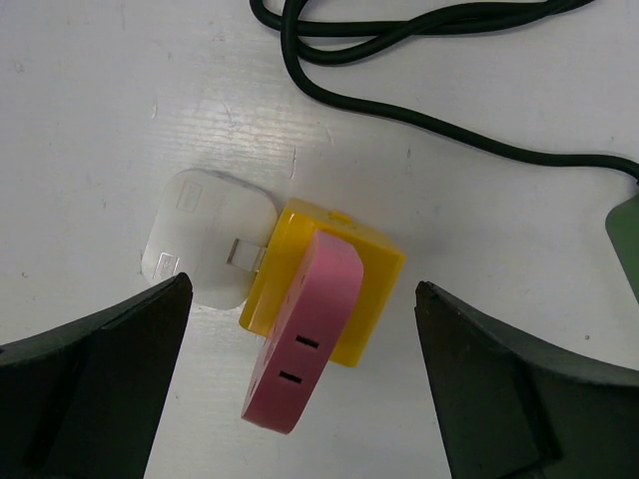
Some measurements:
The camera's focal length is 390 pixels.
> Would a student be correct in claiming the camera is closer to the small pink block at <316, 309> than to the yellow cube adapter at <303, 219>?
yes
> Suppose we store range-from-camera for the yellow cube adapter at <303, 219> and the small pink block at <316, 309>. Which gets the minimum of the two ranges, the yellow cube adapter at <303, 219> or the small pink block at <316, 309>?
the small pink block
